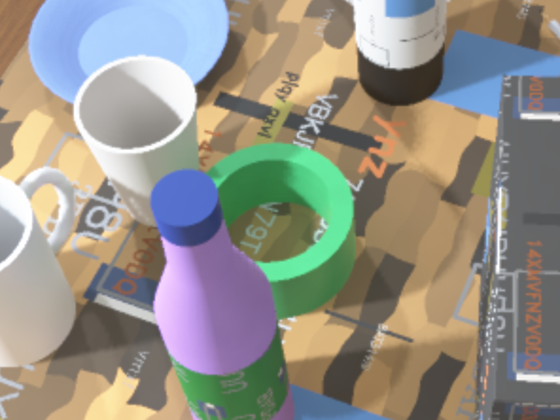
In this picture, how far from the camera is the bottle at (218, 322) in mm? 575 mm or so.
If you measured from the camera, would the surface at (38, 201) or the surface at (519, 258) be closer? That's the surface at (519, 258).
How far does the plate at (127, 21) lie from the point of view of this shot in mm? The depth is 896 mm.
I want to know how far the surface at (262, 44) is from the camera. I need it in mm. Depth: 878 mm.
Camera distance of the surface at (25, 6) in mm? The surface at (25, 6) sits about 2106 mm away.
